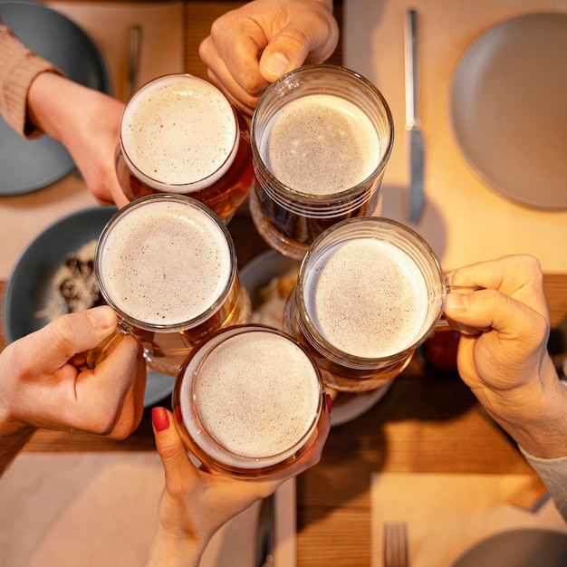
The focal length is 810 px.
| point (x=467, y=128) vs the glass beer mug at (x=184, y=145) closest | The glass beer mug at (x=184, y=145). |
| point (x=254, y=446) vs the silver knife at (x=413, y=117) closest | Point (x=254, y=446). |
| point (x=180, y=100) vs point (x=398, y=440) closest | Point (x=180, y=100). |
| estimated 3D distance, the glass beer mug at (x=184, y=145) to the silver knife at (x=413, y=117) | 26 centimeters. |
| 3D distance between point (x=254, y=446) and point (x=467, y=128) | 38 centimeters. |
